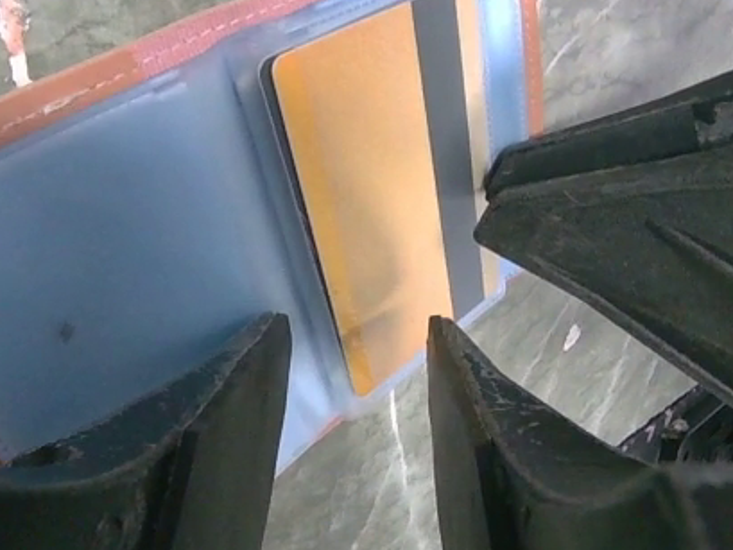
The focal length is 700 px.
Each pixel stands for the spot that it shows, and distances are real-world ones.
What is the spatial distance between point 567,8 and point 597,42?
0.068 feet

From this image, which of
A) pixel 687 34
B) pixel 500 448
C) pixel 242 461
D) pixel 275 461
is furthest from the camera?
pixel 687 34

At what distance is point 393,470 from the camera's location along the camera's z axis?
0.21 m

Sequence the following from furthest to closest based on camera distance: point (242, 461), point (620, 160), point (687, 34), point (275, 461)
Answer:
point (687, 34) > point (620, 160) > point (275, 461) > point (242, 461)

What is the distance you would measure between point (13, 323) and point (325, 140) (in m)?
0.07

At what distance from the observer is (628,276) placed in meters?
0.15

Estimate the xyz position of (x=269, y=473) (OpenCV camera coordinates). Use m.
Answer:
(-0.018, 0.036, 0.131)

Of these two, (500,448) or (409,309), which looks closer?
(500,448)

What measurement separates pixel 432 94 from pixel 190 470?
10.3 centimetres

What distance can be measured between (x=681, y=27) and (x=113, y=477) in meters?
0.24

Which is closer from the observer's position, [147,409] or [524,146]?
[147,409]

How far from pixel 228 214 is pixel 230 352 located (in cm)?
2.8

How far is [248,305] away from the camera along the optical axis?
5.58 inches

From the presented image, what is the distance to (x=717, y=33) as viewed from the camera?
0.850 feet

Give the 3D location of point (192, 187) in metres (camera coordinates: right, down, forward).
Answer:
(-0.031, -0.016, 0.126)

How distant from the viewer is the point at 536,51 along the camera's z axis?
18.5 centimetres

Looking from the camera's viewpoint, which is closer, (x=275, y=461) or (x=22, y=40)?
(x=22, y=40)

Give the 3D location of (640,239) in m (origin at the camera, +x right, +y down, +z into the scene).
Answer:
(0.056, -0.007, 0.142)

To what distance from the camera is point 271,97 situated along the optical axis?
0.426 ft

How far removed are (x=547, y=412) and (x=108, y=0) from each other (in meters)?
0.09

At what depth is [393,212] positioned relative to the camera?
0.16 meters

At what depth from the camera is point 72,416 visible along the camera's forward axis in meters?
0.12

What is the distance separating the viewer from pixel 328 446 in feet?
0.60
